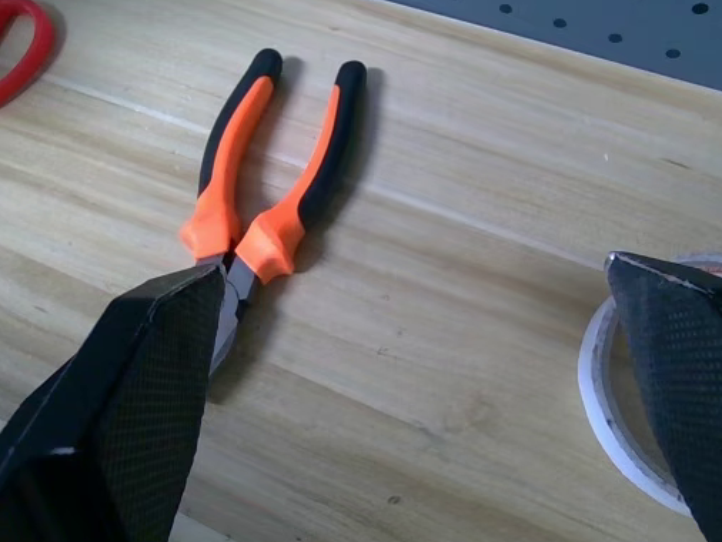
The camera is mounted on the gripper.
I need to know which is nearer the camera, the spot at pixel <705, 388> or the spot at pixel <236, 291>.
Answer: spot at pixel <705, 388>
Estimate how far from the lens the pliers at <268, 240> is. [inches] Number only.
Answer: 8
When you look at this picture and think about how far things are from the camera, which would you say is nearer, the spot at pixel <210, 20> or the spot at pixel <251, 238>?
Answer: spot at pixel <251, 238>
What is the depth value of the whitish tape roll at <608, 387> (inches)? Number only.
Answer: 7
